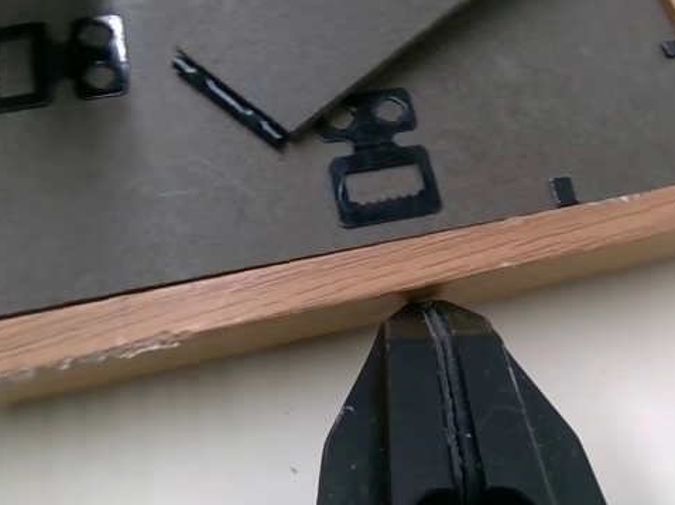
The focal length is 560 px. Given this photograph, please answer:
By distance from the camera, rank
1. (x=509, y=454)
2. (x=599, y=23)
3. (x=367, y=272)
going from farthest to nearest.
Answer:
(x=599, y=23) → (x=367, y=272) → (x=509, y=454)

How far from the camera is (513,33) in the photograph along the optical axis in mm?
119

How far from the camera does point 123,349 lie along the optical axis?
0.088 metres

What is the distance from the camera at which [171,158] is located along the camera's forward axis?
0.337ft

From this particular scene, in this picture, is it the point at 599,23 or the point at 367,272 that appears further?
the point at 599,23

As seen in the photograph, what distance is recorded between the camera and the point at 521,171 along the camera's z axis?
105 millimetres

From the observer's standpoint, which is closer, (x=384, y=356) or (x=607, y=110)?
(x=384, y=356)

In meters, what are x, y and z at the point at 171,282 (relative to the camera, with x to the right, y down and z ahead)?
(-0.027, 0.005, 0.093)

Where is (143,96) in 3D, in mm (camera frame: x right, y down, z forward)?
(-37, -30, 109)

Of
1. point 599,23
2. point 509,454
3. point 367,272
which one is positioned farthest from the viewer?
point 599,23

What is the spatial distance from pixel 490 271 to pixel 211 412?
60 mm

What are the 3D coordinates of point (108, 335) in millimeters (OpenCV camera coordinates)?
(-35, 13, 88)

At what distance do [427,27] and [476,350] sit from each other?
0.072 m

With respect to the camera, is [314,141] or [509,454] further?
[314,141]

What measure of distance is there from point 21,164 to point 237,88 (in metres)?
0.041

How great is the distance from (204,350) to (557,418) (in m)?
0.057

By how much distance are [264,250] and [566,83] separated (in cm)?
7.3

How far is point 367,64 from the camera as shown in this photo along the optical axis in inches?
4.30

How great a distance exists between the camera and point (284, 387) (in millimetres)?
110

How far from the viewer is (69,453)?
106 millimetres

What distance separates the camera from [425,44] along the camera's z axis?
116mm

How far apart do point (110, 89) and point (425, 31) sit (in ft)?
0.207

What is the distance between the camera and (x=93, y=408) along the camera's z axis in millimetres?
108
